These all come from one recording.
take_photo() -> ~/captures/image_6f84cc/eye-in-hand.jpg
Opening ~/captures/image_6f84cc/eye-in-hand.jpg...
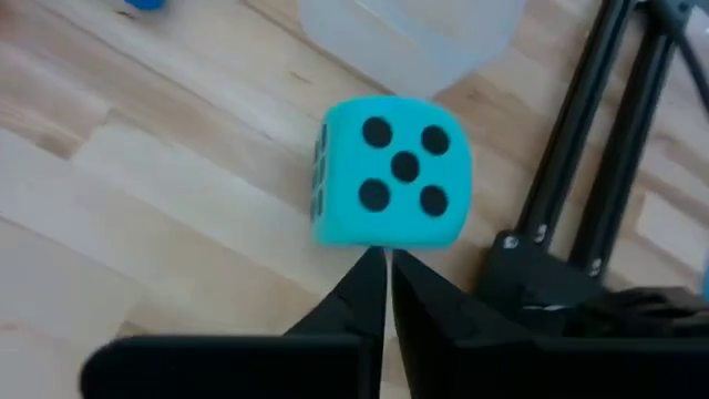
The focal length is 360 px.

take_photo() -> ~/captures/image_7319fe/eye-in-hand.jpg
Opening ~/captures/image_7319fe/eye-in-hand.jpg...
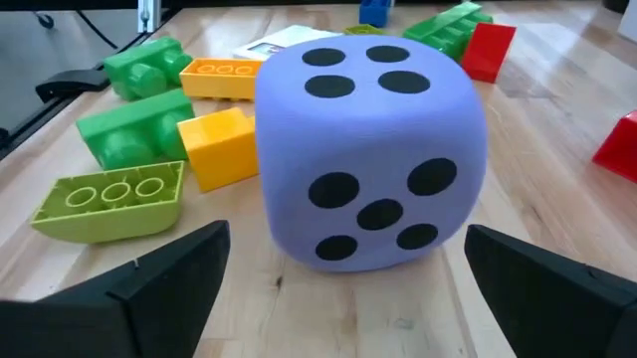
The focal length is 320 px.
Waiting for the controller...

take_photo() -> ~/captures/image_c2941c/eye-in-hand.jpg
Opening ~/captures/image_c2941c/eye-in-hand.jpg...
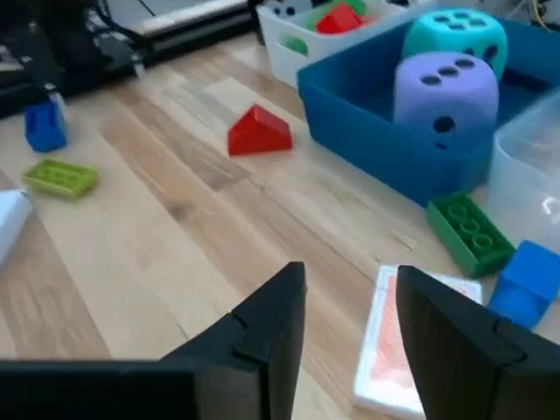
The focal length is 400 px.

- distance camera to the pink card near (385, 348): 9 inches.
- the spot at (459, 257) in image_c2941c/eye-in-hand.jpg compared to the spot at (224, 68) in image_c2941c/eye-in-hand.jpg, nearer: The spot at (459, 257) in image_c2941c/eye-in-hand.jpg.
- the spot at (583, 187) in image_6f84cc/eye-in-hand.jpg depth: 12 inches.
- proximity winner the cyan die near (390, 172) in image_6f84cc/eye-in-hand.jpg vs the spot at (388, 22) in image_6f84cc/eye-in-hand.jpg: The cyan die near (390, 172) in image_6f84cc/eye-in-hand.jpg.
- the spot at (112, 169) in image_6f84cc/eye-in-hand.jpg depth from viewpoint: 9 inches.
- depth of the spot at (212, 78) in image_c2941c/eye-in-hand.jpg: 21 inches.
